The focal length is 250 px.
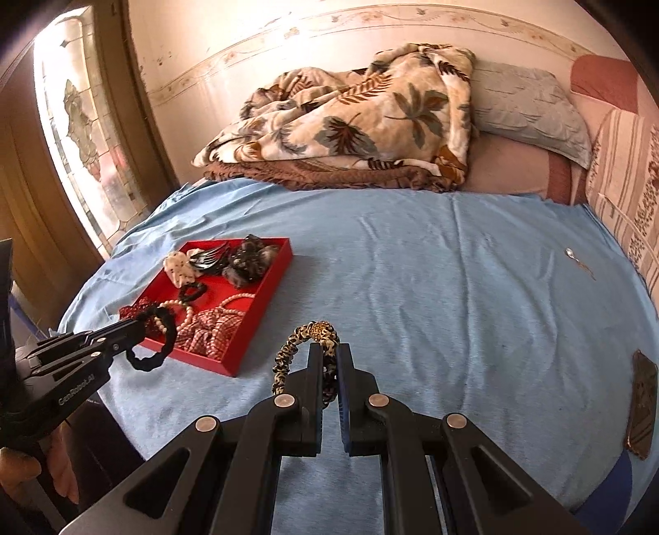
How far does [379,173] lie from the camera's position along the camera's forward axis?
55.8 cm

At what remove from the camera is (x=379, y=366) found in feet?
0.84

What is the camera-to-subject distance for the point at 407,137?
478mm

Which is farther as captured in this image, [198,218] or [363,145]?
[198,218]

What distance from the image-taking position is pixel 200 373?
0.893ft

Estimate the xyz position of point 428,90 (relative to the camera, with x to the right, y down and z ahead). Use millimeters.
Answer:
(230, -432, 404)

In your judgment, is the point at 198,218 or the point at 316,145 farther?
the point at 198,218

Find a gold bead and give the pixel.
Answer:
(323,327)

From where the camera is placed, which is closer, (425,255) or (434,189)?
(425,255)

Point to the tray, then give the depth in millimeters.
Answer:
(237, 347), 273 millimeters

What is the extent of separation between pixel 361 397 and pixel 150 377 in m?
0.32

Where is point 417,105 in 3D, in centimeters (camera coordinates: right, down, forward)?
(20.3, -39.4, 42.6)

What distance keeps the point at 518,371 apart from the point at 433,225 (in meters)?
0.30

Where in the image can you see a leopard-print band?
(288, 354)

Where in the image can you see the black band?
(159,354)

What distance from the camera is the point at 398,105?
438 mm

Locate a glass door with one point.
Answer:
(82,136)

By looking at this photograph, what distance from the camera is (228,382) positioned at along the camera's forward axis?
0.853 feet

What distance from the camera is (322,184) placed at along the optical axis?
2.048 feet

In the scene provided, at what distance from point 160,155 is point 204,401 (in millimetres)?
1335

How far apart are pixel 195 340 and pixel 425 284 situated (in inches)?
12.13

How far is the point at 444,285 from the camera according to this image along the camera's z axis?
0.32m
